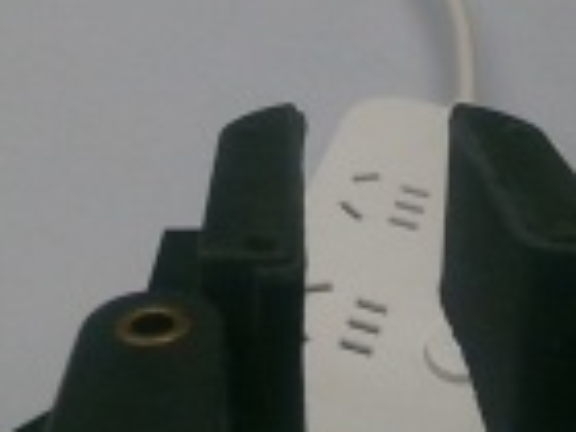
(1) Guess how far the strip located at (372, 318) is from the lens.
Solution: 8.4 inches
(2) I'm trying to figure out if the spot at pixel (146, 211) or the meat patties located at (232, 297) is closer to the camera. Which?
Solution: no meat patties visible
